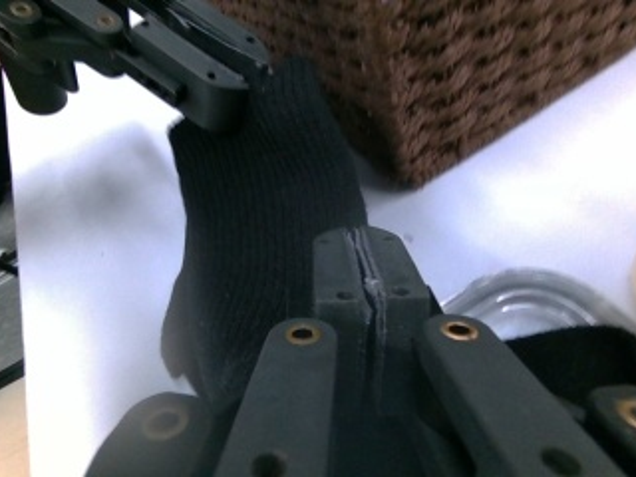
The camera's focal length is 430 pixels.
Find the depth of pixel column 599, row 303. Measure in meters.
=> That's 0.144 m.
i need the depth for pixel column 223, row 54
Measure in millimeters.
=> 145 mm.
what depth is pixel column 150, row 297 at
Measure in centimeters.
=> Depth: 19.8 cm.
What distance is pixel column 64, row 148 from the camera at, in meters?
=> It's 0.293 m away.
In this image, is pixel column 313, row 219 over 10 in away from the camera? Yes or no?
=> No.
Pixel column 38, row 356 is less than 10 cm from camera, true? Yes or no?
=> No.
